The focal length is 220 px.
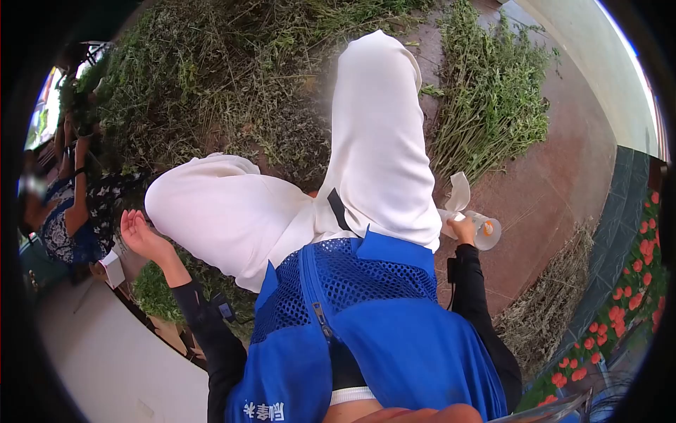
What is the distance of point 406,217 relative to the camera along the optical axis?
0.324 metres

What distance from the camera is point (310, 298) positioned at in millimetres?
230

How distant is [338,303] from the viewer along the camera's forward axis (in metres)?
0.226

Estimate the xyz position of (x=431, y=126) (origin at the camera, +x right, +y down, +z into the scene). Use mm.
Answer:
(300, -319, 678)

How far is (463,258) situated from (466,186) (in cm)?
26.3

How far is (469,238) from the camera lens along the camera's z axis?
0.518 m

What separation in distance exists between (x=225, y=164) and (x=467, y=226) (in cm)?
68.3

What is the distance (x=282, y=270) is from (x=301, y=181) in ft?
1.504

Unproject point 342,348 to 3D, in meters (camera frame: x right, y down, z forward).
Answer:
(-0.005, 0.141, 0.200)

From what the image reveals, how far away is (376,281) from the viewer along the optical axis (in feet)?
0.816

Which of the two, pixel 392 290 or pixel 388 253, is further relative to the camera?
pixel 388 253

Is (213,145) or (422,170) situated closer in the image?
(422,170)

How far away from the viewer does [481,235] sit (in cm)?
70.0

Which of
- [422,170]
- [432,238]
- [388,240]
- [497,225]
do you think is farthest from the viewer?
[497,225]

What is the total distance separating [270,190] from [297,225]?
124mm

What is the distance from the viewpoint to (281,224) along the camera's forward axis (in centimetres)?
43.2

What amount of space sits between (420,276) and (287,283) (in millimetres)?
188

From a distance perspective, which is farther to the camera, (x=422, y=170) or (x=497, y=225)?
(x=497, y=225)

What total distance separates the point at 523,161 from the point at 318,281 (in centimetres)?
96.4

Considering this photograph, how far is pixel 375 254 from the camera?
0.295 metres

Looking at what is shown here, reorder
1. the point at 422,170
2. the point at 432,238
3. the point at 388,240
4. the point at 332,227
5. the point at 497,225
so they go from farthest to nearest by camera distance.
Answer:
the point at 497,225 > the point at 332,227 > the point at 432,238 > the point at 388,240 > the point at 422,170

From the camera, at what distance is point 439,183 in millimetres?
751

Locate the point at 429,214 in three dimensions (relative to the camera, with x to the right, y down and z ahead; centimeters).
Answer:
(14.4, -0.3, 36.0)
